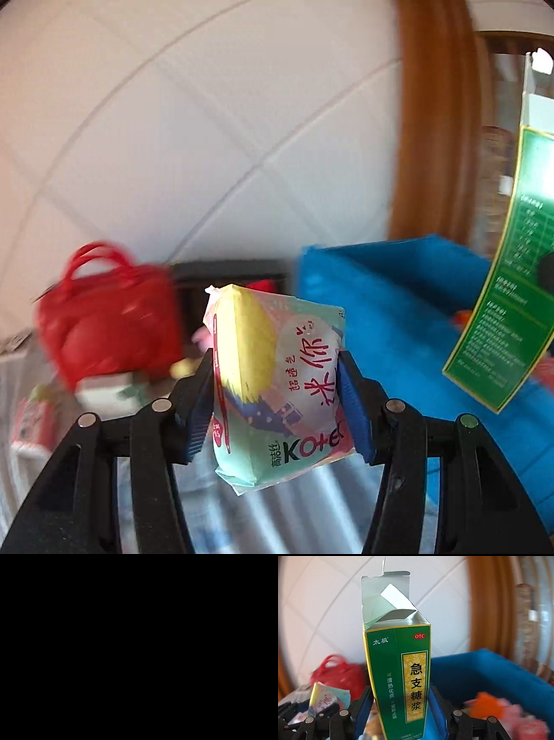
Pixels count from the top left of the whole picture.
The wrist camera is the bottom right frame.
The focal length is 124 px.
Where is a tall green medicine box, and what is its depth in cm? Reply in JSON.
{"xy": [399, 680], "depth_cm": 10.0}
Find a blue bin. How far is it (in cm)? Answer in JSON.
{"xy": [494, 676], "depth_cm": 43.9}
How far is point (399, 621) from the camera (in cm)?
9.4
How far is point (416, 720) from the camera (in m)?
0.119
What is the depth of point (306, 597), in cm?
59.9
